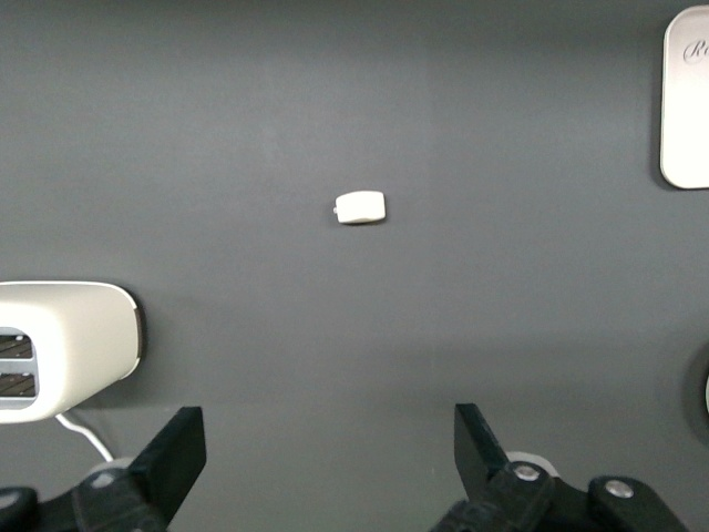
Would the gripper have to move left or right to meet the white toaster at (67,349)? left
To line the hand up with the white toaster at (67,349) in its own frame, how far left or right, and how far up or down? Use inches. left: 11.7 in and down: 1.8 in
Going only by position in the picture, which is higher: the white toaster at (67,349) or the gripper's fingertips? the white toaster at (67,349)
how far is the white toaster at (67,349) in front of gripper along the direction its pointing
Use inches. about 11.1 in
